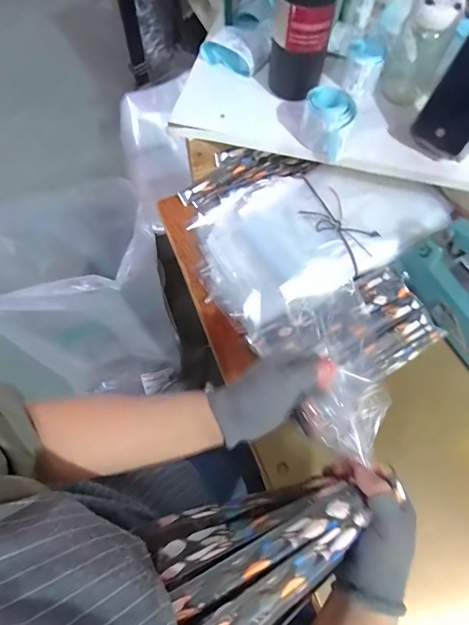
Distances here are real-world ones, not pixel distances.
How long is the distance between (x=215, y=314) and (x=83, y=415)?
26.1 cm

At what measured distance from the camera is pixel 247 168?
0.630 m

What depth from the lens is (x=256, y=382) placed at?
0.334 m

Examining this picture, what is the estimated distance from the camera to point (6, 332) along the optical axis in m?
0.626

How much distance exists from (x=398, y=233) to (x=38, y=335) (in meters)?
0.656

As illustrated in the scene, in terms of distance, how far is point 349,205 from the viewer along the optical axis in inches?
22.60

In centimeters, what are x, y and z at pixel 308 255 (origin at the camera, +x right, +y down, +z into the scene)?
(11.4, -8.7, 55.6)

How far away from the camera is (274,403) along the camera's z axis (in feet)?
1.092

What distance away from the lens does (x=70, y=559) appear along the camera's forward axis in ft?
0.722

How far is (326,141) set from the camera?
1.661ft

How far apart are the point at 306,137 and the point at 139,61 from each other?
1.216 m

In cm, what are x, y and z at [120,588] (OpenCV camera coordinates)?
(-7.3, 17.6, 22.7)

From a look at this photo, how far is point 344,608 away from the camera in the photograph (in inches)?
11.63

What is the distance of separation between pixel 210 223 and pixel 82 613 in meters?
0.520

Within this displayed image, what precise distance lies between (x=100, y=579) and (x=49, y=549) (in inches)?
1.43

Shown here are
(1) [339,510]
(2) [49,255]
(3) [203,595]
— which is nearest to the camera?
(3) [203,595]

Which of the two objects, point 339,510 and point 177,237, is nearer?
point 339,510

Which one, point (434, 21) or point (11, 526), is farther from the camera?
point (434, 21)

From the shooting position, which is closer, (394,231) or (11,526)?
(11,526)

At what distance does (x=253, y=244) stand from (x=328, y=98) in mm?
225

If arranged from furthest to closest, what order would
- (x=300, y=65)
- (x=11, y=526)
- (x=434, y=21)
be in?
(x=300, y=65) > (x=434, y=21) > (x=11, y=526)

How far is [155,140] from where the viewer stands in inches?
38.02

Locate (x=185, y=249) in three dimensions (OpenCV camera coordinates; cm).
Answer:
(-8.2, -10.5, 60.9)
